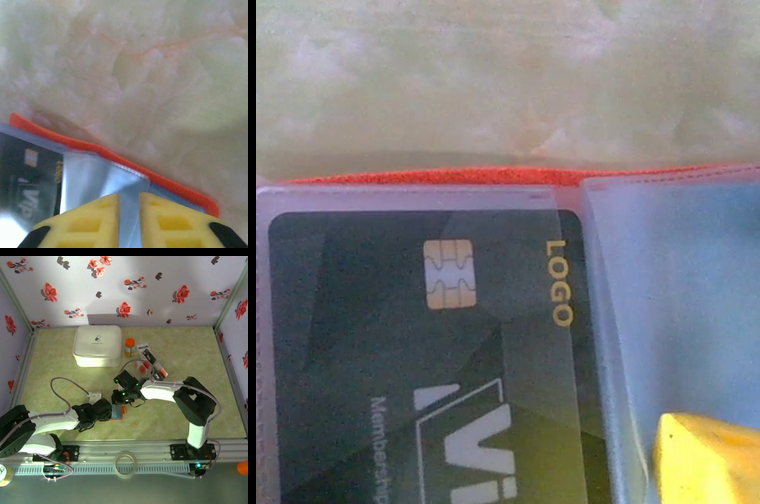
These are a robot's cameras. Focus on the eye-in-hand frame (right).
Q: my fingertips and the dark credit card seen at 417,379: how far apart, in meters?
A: 0.017 meters.
